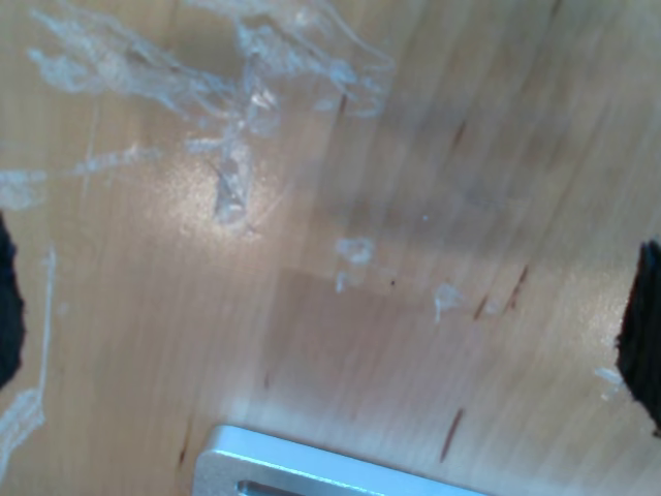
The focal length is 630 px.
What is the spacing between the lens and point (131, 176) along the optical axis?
0.12 meters

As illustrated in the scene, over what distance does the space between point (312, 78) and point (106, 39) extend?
35mm

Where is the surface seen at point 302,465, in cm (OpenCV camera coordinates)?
(-0.8, 4.9, 14.1)

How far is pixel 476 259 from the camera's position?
11.5 centimetres

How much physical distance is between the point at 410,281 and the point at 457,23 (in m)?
0.05

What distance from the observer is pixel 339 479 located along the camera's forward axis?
140 mm

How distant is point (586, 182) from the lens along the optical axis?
0.346 ft

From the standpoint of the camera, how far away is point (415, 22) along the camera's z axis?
0.319ft

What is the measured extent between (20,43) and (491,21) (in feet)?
0.26

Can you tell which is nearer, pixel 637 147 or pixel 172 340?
pixel 637 147

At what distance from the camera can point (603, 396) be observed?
12.6 cm

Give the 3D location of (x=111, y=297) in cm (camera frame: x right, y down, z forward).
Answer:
(-4.7, 1.1, 13.2)

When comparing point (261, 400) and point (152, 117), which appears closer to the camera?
point (152, 117)

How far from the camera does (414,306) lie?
0.400ft

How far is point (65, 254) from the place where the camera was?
5.05 inches

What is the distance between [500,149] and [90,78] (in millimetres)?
71
